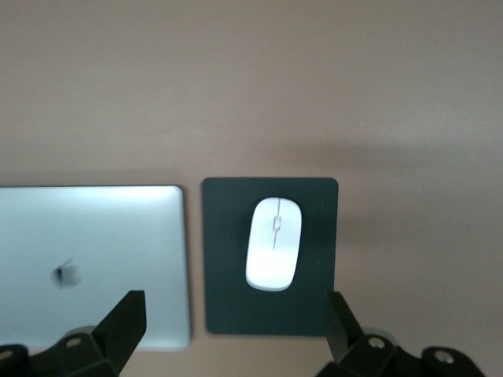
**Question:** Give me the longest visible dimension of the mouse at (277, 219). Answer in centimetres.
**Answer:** 11 cm.

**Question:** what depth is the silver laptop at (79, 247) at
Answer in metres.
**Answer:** 0.37 m.

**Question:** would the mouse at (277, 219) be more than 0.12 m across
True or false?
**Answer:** False.

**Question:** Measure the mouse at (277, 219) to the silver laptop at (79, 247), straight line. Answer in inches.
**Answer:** 10 in.

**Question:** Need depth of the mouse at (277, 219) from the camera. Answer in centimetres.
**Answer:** 35 cm.

